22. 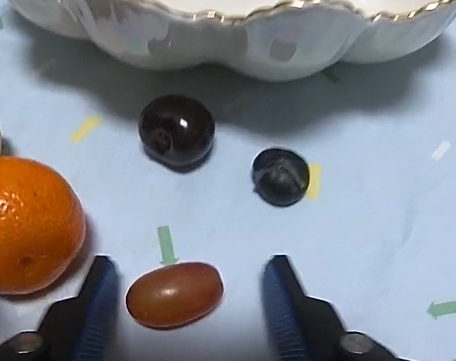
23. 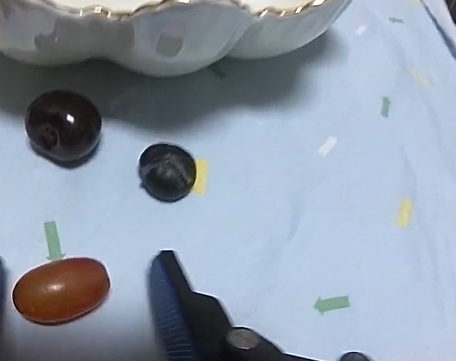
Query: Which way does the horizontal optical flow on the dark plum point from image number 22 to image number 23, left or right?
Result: left
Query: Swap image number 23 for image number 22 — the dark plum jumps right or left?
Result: right
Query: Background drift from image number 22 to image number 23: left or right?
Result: left
